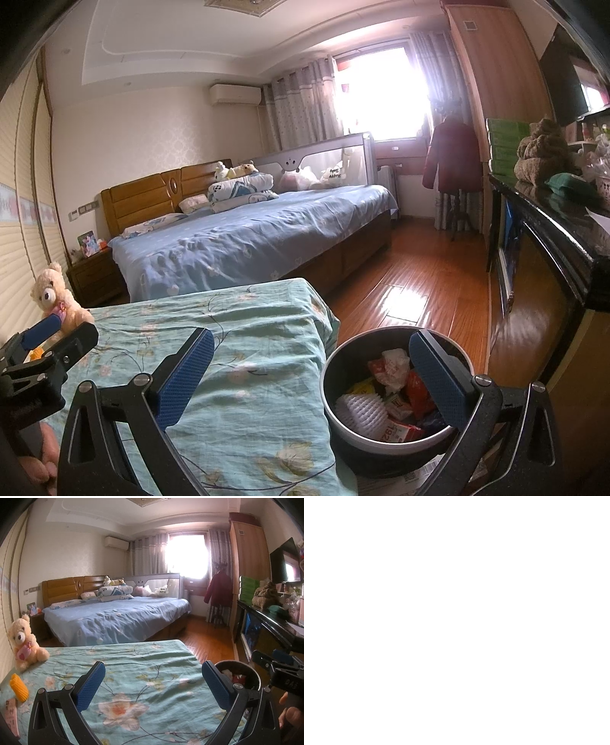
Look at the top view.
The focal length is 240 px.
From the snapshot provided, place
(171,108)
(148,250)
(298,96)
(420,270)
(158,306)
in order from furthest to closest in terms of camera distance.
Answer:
(298,96), (171,108), (420,270), (148,250), (158,306)

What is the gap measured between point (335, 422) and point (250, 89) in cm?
363.2

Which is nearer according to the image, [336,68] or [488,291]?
[488,291]

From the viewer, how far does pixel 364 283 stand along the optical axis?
4.639 feet

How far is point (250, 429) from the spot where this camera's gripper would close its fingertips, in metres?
0.17

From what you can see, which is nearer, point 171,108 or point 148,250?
point 148,250

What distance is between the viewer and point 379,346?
0.34m

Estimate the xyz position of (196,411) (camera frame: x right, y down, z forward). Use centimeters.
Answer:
(-13.7, 17.7, 21.6)

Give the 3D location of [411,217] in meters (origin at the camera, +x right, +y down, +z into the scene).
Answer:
(1.134, -0.510, 2.447)

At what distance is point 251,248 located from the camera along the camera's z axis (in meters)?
0.81

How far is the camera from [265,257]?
845mm

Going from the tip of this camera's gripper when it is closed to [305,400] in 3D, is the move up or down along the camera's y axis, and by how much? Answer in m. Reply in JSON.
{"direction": "down", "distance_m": 0.115}

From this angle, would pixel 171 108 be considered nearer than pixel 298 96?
Yes

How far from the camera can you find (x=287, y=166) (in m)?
2.29

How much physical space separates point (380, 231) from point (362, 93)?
1.78 meters

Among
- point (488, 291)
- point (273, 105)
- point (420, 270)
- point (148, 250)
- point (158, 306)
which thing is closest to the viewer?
point (158, 306)

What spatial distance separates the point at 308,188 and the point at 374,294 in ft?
4.44

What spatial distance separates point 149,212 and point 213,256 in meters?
1.96

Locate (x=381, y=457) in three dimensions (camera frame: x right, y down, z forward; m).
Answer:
(0.074, 0.204, 0.175)

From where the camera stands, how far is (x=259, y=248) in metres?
0.82

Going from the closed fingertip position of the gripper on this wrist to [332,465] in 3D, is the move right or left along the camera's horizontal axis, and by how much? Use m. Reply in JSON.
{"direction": "right", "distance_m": 0.020}

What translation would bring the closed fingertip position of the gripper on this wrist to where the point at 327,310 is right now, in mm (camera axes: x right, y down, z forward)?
(40, 75, 424)

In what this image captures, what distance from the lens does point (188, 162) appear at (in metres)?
2.34

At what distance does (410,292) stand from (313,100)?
2.52 m

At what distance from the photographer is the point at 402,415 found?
10.91 inches

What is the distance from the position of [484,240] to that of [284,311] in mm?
2061

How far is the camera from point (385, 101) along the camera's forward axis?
2.04m
